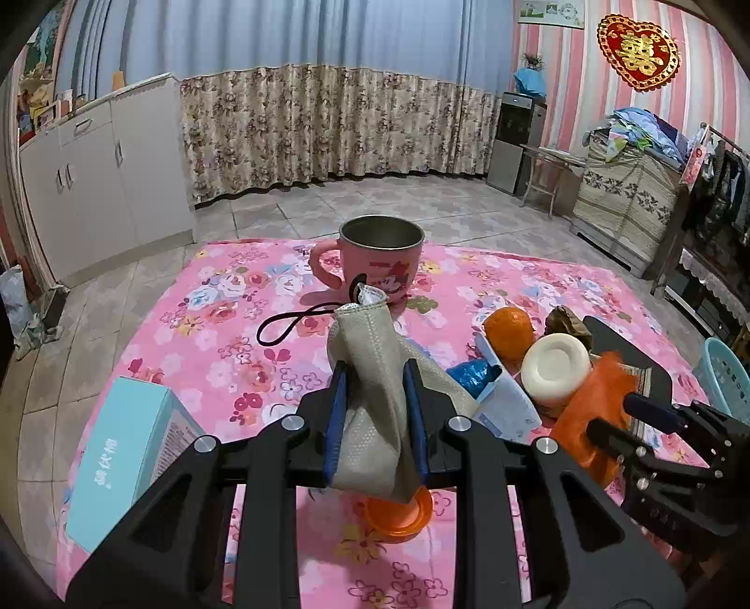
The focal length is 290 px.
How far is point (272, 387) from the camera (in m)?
0.203
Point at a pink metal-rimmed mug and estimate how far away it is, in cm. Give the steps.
Location: (381, 262)
Edge pixels: (315, 245), (418, 268)
Size in the image = √((418 - 315)² + (268 - 245)²) = 106 px
Physical size ≈ 9.6 cm
Distance from the camera = focal length · physical size / size in the image = 290 · 9.6 / 106 = 26.3 cm
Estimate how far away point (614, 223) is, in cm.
150.3
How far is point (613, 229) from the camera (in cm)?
153.2
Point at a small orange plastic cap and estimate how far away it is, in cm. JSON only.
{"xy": [400, 513], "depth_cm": 13.2}
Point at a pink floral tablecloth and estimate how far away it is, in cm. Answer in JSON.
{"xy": [225, 318], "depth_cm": 25.5}
